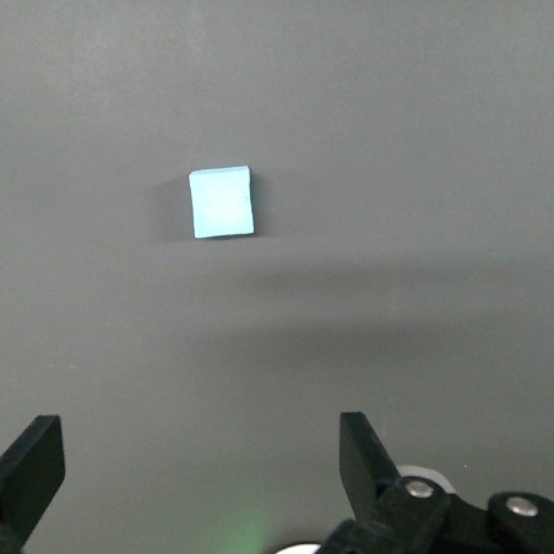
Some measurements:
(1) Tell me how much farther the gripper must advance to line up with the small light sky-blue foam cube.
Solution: ~301 millimetres
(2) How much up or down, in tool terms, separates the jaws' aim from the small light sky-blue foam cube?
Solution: 109 millimetres up
